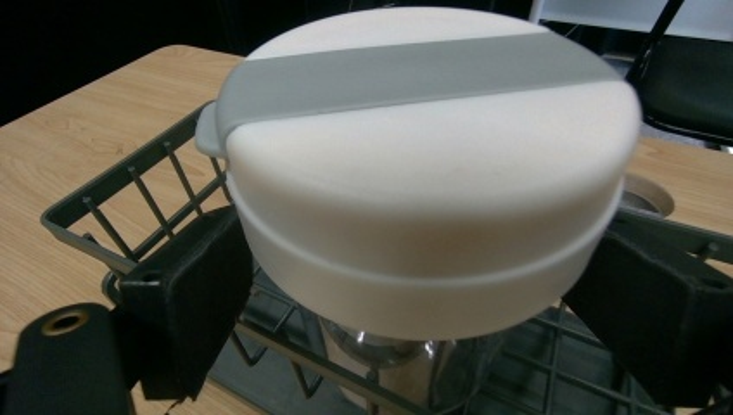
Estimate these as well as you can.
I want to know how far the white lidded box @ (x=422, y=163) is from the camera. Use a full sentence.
The distance from the camera to the white lidded box @ (x=422, y=163) is 4.8cm.

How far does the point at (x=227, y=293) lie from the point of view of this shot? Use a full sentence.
The estimated depth of the point at (x=227, y=293) from the camera is 7.8cm.

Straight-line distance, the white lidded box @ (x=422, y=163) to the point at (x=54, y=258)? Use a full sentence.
The direct distance between the white lidded box @ (x=422, y=163) and the point at (x=54, y=258) works out to 29.5cm.

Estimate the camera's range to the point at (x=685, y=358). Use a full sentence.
The point at (x=685, y=358) sits 6.3cm from the camera.

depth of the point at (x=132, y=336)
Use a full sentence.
Relative to the camera, the point at (x=132, y=336) sits at a depth of 6.3cm.

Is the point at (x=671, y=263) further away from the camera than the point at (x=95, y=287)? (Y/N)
N.

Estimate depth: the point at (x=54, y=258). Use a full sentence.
The point at (x=54, y=258) lies at roughly 24.7cm from the camera.

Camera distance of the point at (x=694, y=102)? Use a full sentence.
From the viewpoint of this photo, the point at (x=694, y=102) is 64.4cm away.

